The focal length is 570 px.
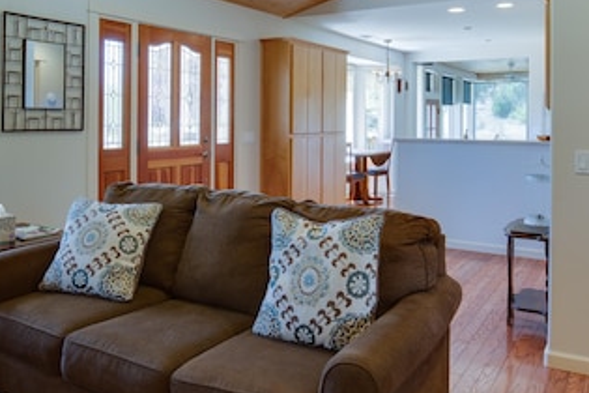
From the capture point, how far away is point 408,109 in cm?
970

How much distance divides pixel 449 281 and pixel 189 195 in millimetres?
1221

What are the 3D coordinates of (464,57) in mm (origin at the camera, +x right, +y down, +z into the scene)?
(2851, -2351, 9316)

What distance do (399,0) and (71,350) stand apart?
4589mm

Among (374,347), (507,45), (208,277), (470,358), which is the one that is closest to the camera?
(374,347)

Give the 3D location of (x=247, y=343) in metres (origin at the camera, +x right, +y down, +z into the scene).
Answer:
(-0.16, 0.49, 2.04)

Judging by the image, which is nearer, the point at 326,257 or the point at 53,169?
the point at 326,257

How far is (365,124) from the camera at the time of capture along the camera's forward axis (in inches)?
360

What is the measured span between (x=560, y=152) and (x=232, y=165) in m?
3.53

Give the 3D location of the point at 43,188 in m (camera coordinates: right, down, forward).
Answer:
(-1.74, -0.07, 3.98)

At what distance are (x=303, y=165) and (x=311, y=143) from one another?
296 millimetres

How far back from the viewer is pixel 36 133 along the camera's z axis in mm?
3869

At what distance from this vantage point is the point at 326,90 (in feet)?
21.3

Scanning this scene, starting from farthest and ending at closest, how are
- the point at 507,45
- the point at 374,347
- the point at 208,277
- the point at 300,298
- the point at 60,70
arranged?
the point at 507,45 → the point at 60,70 → the point at 208,277 → the point at 300,298 → the point at 374,347

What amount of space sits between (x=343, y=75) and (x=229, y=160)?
2063 millimetres

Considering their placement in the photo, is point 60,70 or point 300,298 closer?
point 300,298

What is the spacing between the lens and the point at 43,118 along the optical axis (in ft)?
12.7

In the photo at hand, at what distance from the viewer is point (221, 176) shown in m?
5.59

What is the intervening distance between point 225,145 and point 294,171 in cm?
81

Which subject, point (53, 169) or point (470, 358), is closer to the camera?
point (470, 358)

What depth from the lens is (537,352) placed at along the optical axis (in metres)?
3.07

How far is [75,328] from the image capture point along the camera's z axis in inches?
86.8

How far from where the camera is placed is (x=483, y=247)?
201 inches
